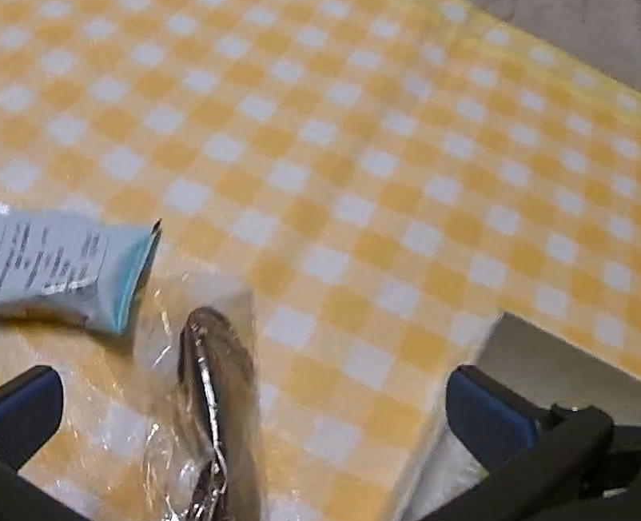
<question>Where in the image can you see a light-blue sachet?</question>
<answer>[47, 260]</answer>
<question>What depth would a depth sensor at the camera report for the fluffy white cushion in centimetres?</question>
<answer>There isn't a fluffy white cushion in this view.</answer>
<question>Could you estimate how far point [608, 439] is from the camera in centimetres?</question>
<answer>Approximately 8 cm.</answer>
